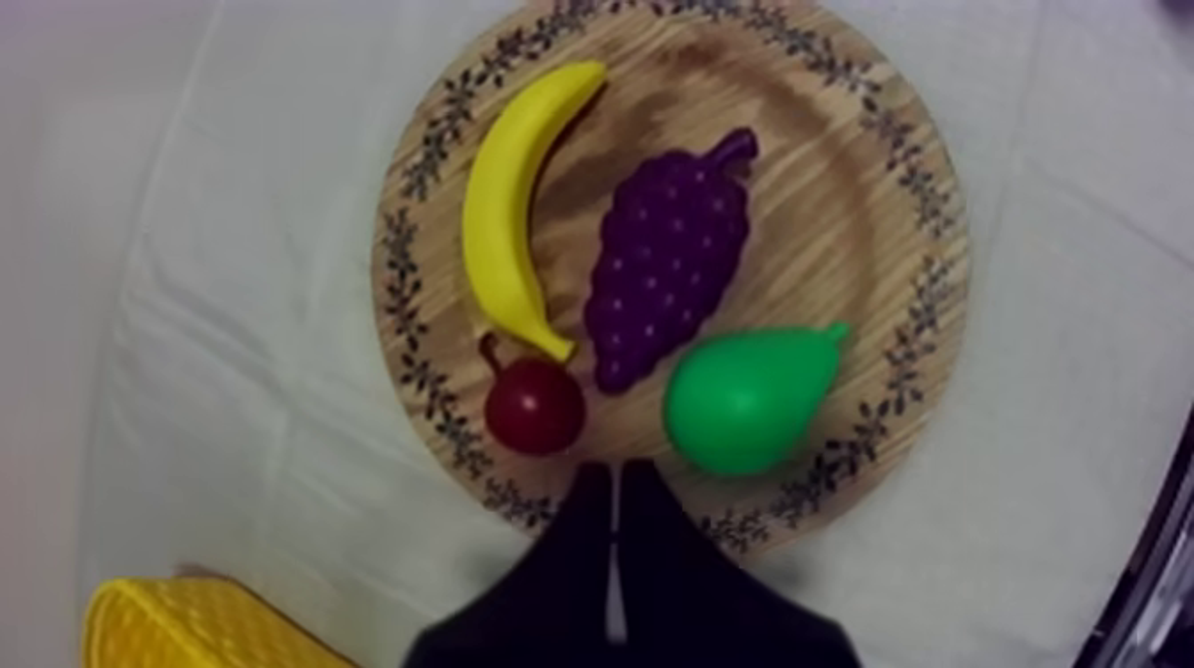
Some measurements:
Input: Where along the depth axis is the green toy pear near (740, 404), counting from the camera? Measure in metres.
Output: approximately 0.291 m
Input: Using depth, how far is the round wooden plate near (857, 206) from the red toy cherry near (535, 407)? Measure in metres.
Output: approximately 0.191 m
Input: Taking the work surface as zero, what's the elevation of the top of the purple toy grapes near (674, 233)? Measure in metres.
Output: approximately 0.055 m
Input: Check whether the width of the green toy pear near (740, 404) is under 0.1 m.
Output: yes
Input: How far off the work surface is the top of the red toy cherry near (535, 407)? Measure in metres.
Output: approximately 0.047 m
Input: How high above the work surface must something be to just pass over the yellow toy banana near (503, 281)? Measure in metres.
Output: approximately 0.039 m
